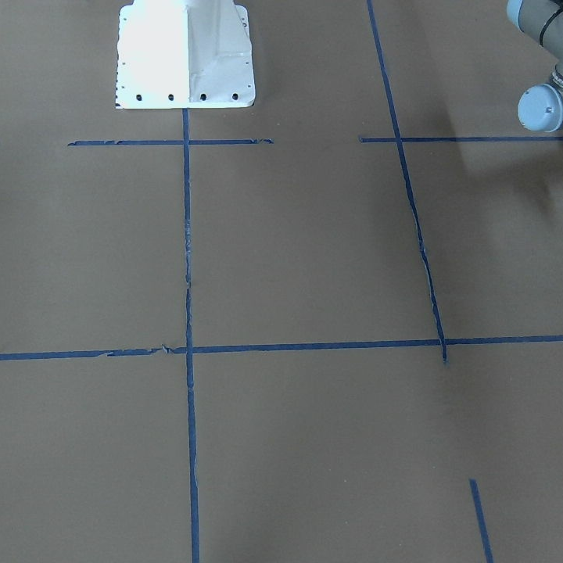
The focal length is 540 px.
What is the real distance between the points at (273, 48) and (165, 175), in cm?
37.6
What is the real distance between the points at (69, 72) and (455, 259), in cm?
79.8
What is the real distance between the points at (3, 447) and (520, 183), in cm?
97.5
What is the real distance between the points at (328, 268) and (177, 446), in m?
0.375
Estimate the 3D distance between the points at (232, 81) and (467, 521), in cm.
83.9
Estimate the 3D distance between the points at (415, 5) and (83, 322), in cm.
97.9
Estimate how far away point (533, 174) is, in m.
1.009
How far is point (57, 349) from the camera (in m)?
0.828
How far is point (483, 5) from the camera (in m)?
1.186
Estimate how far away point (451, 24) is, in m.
1.147
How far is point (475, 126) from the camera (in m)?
1.047
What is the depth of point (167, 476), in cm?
75.9
